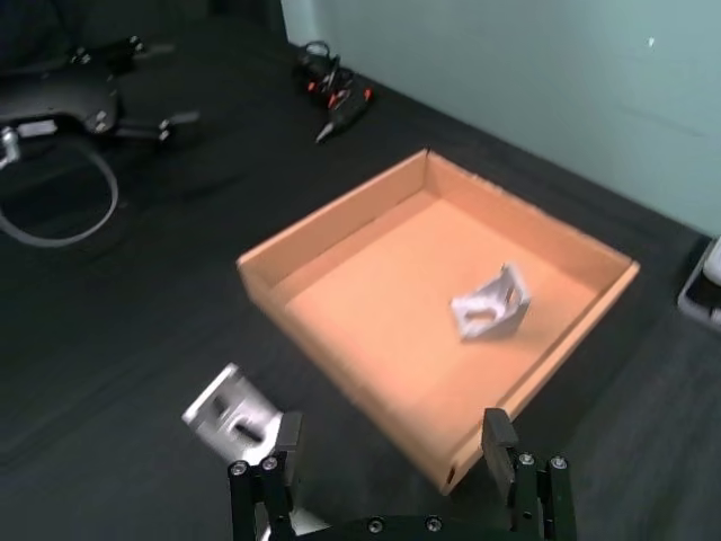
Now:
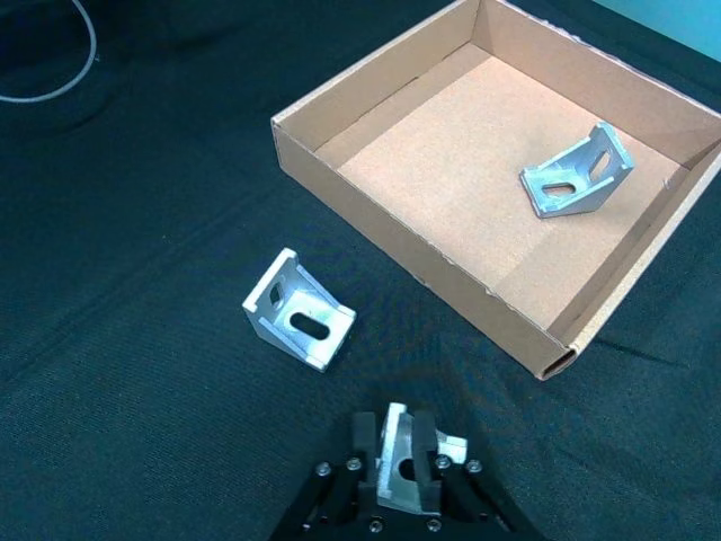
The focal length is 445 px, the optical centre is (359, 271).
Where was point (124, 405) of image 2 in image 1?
[85, 498]
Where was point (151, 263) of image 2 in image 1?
[131, 374]
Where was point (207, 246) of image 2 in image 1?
[179, 361]
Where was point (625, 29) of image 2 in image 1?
[559, 176]
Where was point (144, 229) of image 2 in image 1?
[131, 345]
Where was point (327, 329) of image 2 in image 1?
[263, 436]
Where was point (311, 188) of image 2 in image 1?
[269, 314]
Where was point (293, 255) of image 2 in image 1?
[233, 374]
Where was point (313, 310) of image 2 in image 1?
[254, 419]
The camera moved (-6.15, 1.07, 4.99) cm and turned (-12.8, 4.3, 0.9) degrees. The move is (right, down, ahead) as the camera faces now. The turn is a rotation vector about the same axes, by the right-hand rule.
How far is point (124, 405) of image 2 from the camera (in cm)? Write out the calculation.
Match in image 1: (85, 498)
Lens distortion: small
Corrected for the turn = (85, 498) rotated by (12.8, -4.3, -0.9) degrees = (66, 396)
Shift in x = 66 - 124 = -58 px
Pixels from centre = 66 - 359 = -293 px
Depth = (focal length * move right - pixels from centre * move ahead) / shift = (445 * (-6.15) - (-293) * 4.99) / (-58) = (-2736.75 - (-1462.07)) / (-58) = -1274.68 / (-58) = 22.0 cm
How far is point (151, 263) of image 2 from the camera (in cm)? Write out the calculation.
Match in image 1: (131, 374)
Lens distortion: small
Corrected for the turn = (131, 374) rotated by (12.8, -4.3, -0.9) degrees = (95, 279)
Shift in x = 95 - 151 = -56 px
Pixels from centre = 95 - 359 = -264 px
Depth = (focal length * move right - pixels from centre * move ahead) / shift = (445 * (-6.15) - (-264) * 4.99) / (-56) = (-2736.75 - (-1317.36)) / (-56) = -1419.39 / (-56) = 25.3 cm
